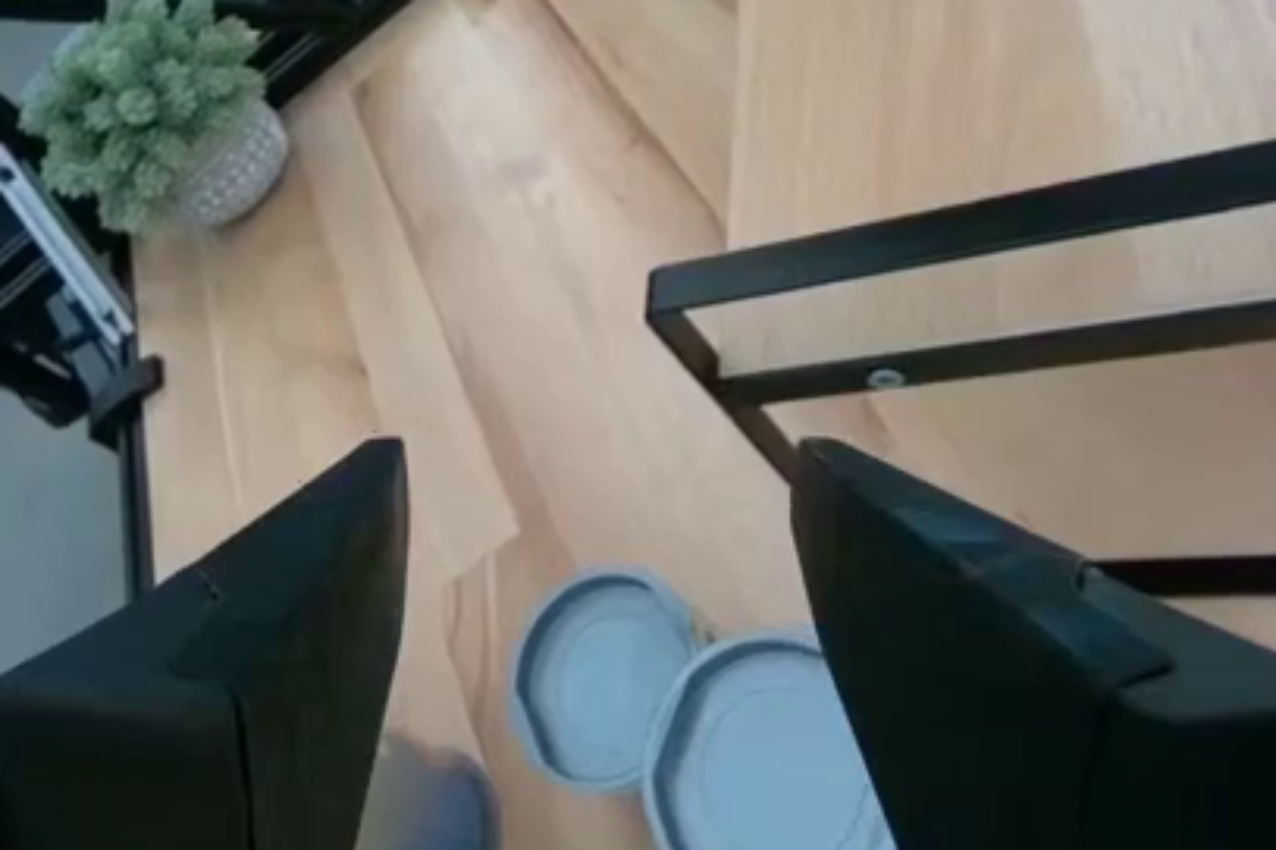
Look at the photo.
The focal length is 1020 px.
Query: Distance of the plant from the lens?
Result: 57.3 cm.
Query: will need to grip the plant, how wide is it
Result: 13.9 cm.
